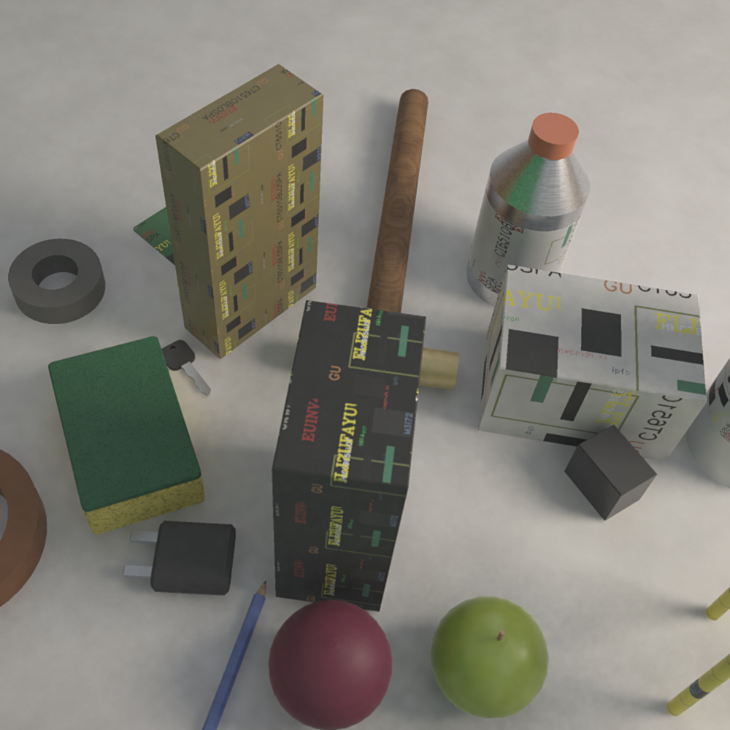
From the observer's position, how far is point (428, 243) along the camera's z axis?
71.9 centimetres

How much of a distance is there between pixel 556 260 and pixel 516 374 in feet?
0.404

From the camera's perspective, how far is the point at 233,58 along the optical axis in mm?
831

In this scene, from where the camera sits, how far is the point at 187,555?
0.542m

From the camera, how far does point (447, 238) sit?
0.724 metres

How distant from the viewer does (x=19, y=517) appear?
0.541 metres

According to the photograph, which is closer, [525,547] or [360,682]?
[360,682]

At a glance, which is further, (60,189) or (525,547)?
(60,189)

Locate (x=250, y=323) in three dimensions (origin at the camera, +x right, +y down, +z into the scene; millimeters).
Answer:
(-80, -29, 643)

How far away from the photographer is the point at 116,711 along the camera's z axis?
50.6cm

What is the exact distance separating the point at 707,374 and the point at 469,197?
9.19 inches

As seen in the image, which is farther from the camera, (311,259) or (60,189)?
(60,189)

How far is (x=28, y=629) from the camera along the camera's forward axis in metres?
0.528

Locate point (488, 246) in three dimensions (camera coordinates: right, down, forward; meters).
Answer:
(0.087, -0.084, 0.650)

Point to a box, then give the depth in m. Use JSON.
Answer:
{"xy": [344, 452], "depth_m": 0.423}

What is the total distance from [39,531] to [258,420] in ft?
0.505

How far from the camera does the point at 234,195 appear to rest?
1.754 feet

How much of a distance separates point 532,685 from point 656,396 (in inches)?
7.51
